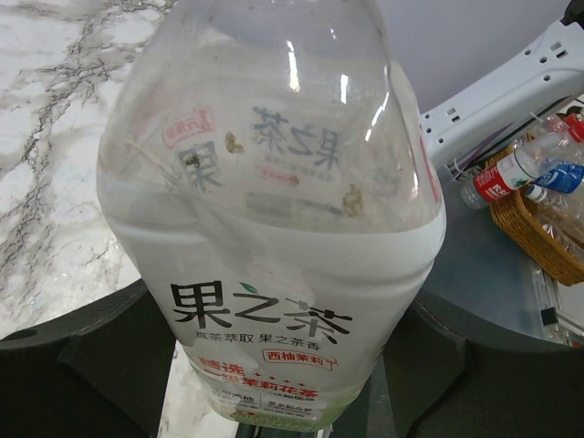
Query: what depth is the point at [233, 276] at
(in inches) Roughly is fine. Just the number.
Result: 3
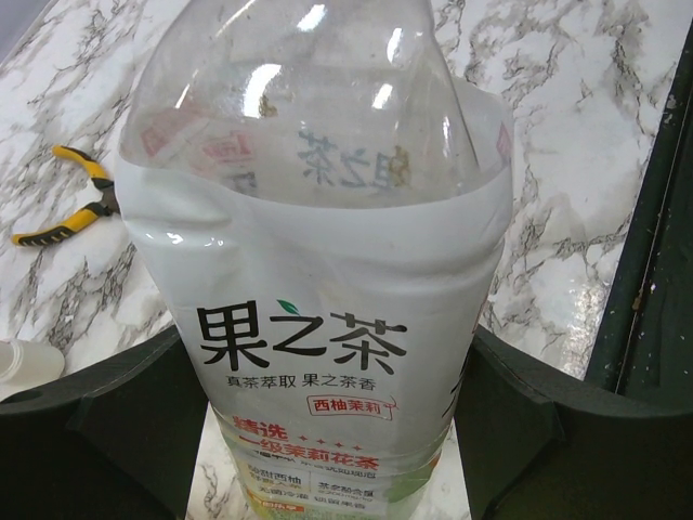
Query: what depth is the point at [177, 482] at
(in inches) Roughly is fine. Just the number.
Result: 4
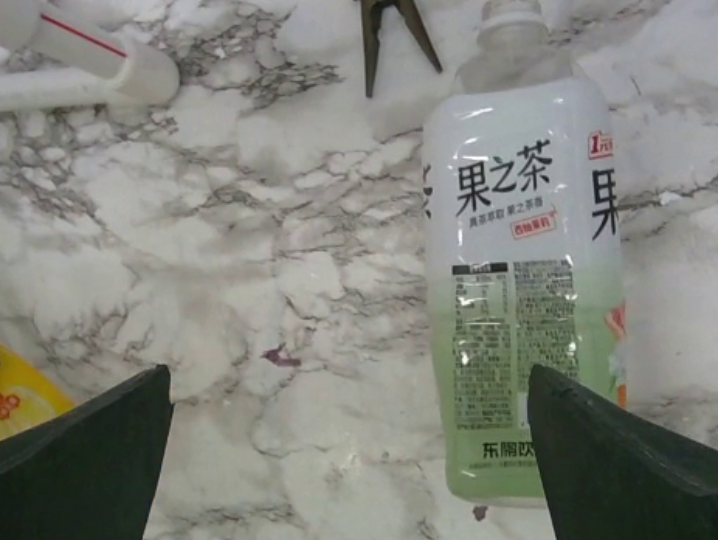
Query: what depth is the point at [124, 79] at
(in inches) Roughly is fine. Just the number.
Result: 14
